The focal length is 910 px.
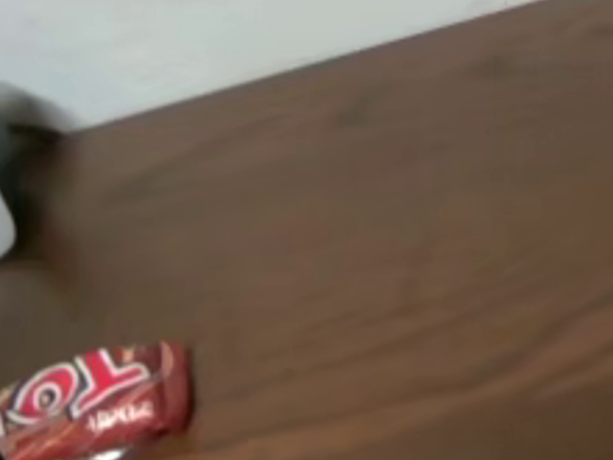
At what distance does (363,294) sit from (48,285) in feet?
0.580

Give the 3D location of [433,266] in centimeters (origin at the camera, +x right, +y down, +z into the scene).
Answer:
(5.6, 1.6, 39.1)

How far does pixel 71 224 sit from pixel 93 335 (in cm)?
11.4

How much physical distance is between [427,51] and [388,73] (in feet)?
0.105

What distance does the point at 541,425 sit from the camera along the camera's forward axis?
0.300m

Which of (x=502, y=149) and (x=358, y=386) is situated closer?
(x=358, y=386)

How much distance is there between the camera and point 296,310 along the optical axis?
1.302ft

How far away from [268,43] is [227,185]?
13.7 centimetres

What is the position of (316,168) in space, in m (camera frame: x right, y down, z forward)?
(0.007, -0.033, 0.493)

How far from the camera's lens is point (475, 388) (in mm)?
324

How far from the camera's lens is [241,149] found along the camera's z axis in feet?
1.767

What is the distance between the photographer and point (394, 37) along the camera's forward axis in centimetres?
60.0

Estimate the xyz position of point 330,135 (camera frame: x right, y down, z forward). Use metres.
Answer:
(0.015, -0.054, 0.521)

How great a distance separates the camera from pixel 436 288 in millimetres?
377

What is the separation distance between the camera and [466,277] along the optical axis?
0.377m

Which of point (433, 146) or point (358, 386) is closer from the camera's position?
point (358, 386)

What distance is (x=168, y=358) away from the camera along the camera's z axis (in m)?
0.381

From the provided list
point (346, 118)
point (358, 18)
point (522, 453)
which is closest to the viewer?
point (522, 453)

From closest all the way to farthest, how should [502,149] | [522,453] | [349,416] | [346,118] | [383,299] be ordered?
[522,453]
[349,416]
[383,299]
[502,149]
[346,118]

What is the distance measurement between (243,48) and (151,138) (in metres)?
0.083

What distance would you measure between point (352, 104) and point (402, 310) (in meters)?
0.201

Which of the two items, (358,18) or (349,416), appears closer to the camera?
(349,416)

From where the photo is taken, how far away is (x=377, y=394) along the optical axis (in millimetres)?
340
